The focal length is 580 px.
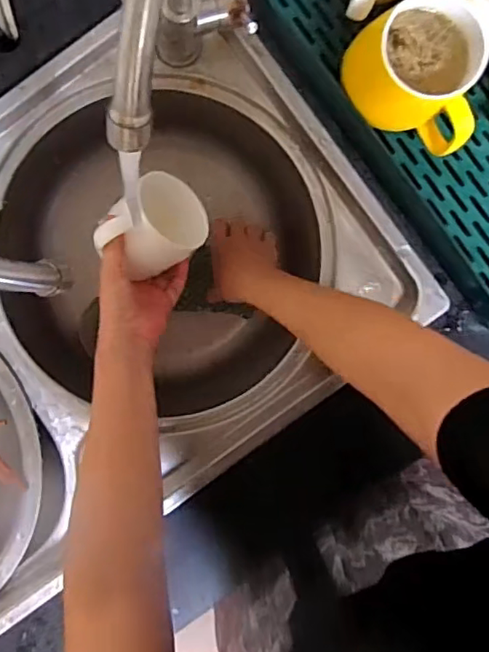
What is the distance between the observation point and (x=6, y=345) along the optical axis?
1.772 ft

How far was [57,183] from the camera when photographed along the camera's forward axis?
2.062 ft

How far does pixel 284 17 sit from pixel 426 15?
12.0 centimetres

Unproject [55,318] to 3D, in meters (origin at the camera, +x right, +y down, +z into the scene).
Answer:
(-0.223, -0.011, 0.644)

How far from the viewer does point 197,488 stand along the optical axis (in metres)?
0.55

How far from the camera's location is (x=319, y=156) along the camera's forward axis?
54.3 centimetres

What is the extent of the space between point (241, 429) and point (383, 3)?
390 millimetres

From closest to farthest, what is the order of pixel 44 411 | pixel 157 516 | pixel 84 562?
pixel 84 562, pixel 157 516, pixel 44 411

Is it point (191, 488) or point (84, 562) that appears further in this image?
point (191, 488)

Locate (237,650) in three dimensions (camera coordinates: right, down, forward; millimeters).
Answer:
(-15, 314, 606)

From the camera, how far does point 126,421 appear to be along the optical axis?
471 mm

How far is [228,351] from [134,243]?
24.5cm

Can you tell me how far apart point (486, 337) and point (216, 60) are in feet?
1.19

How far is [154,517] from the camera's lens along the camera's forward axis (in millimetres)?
453

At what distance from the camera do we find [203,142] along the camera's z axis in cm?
65.5

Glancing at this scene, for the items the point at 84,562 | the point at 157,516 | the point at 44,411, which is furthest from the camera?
the point at 44,411

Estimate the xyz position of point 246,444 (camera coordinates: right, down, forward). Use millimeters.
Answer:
(-4, 104, 545)

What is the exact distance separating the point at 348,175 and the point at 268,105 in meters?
0.10

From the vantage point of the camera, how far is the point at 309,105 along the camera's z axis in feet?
1.72

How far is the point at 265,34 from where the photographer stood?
0.51 metres

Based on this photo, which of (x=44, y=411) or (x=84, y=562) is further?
(x=44, y=411)

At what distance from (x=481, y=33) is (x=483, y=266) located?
0.20m
